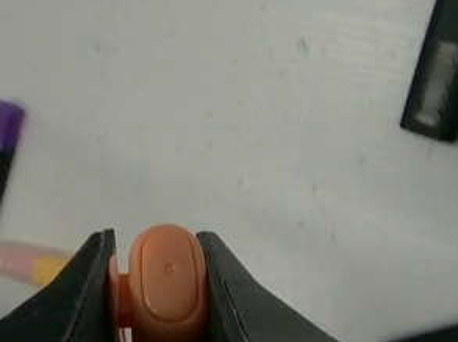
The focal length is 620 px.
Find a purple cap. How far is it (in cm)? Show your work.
Position in the image: (10, 114)
Opposite edges: (0, 147), (12, 103)
Apparent size = sqrt((12 - 0)^2 + (147 - 103)^2) = 46 px
Physical size: about 3.5 cm
Distance from the camera = focal length * physical size / apparent size = 620 * 3.5 / 46 = 47.2 cm
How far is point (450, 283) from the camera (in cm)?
24.7
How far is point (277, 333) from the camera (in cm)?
8.5
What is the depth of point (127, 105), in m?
0.390
